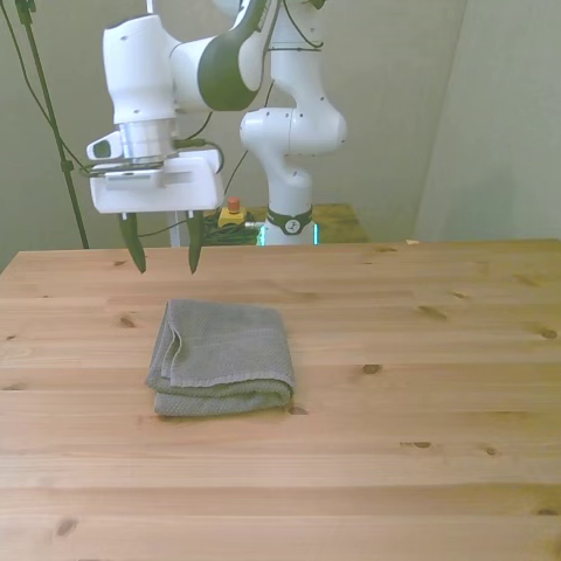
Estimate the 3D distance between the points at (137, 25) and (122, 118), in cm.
11.3
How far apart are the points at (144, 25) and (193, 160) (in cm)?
17.4
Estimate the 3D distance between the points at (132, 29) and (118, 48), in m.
0.028
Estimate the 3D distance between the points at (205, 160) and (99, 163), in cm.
15.8
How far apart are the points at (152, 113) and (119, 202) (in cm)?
14.4
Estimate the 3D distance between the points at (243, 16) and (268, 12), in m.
0.054
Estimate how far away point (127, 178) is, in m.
0.670
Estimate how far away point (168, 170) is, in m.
0.643
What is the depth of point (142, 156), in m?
0.621
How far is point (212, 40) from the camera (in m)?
0.608
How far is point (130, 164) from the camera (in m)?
0.665
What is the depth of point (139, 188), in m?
0.667
